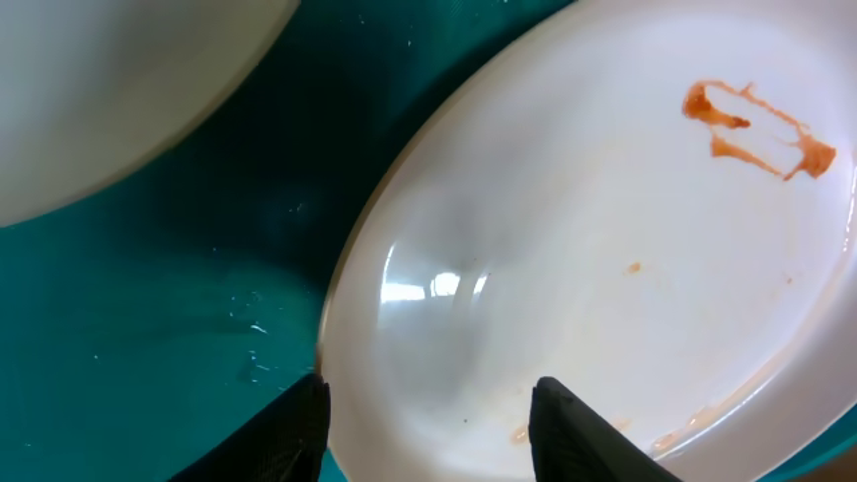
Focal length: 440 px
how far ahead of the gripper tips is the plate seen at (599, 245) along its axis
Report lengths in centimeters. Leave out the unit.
3.8
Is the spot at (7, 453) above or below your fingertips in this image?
below
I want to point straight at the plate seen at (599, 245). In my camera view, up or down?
up
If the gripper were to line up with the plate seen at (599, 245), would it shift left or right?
right
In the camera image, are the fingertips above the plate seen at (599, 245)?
no
